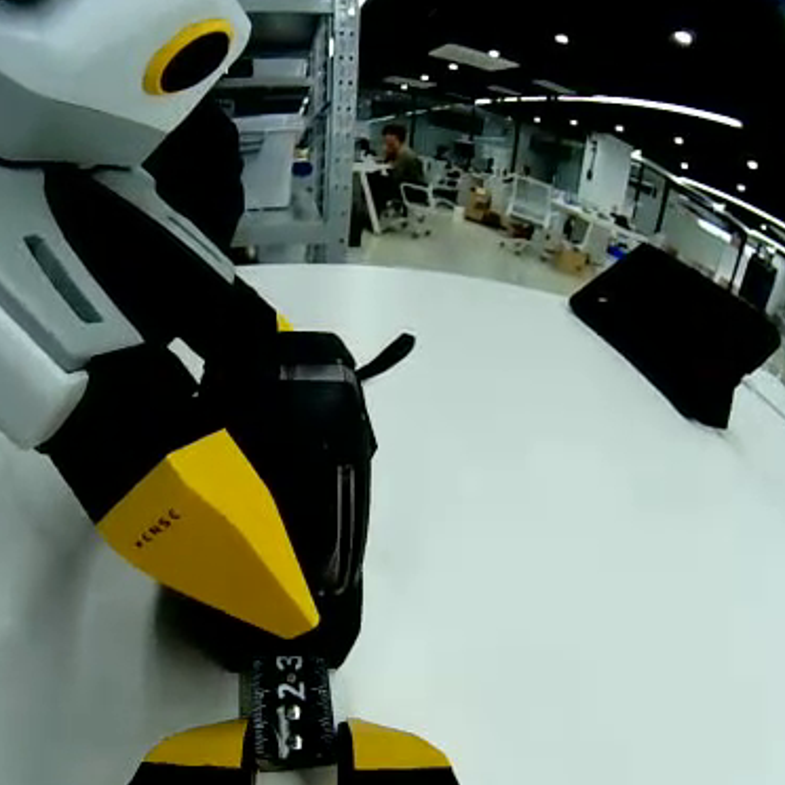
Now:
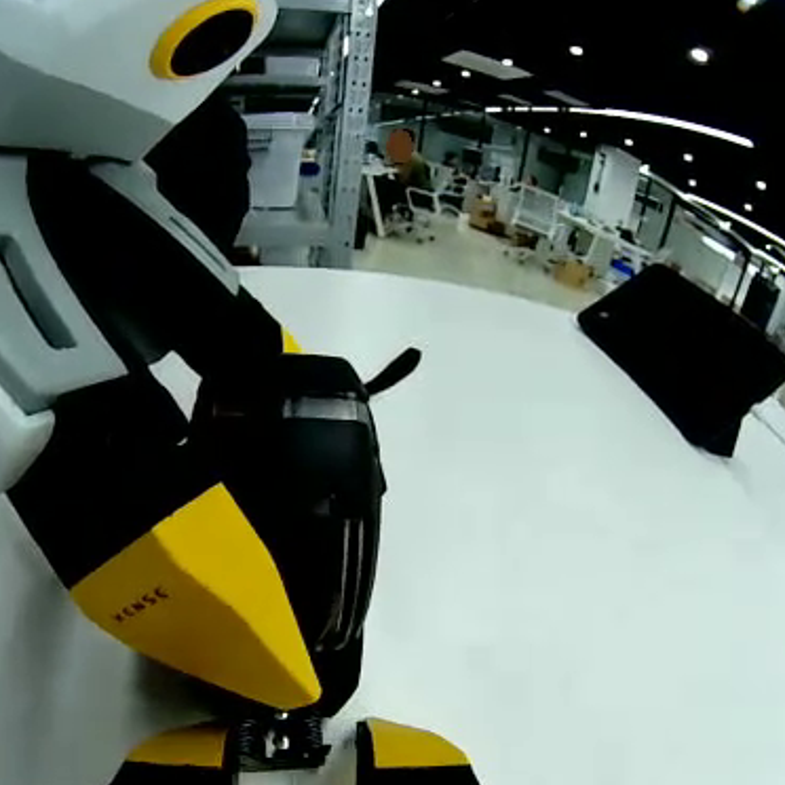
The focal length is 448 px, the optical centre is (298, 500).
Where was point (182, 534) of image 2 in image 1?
[192, 463]
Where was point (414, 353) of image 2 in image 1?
[408, 339]
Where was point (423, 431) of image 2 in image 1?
[416, 415]
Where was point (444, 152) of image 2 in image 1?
[435, 146]
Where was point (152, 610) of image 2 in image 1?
[167, 533]
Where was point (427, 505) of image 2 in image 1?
[423, 476]
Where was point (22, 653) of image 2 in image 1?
[42, 625]
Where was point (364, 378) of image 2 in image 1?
[358, 362]
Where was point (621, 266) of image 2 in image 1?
[617, 253]
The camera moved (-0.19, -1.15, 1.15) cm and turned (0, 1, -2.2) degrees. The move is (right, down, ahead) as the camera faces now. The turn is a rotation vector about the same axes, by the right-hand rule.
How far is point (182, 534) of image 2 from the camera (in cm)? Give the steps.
In image 1: (192, 463)
Lens distortion: small
Corrected for the turn = (192, 463) rotated by (0, -1, 2.2) degrees = (185, 459)
Parallax in y = 459 - 534 = -75 px
Pixels from centre = 459 - 500 = -41 px
Depth = (focal length · move down - pixels from centre · move ahead) / parallax = (448 · (-1.15) - (-41) · 1.15) / (-75) = (-515.2 - (-47.15)) / (-75) = -468.05 / (-75) = 6.2 cm
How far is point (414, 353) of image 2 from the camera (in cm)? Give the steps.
In image 1: (408, 339)
Lens distortion: too large to triangulate
Estimated depth ≈ 29.0 cm
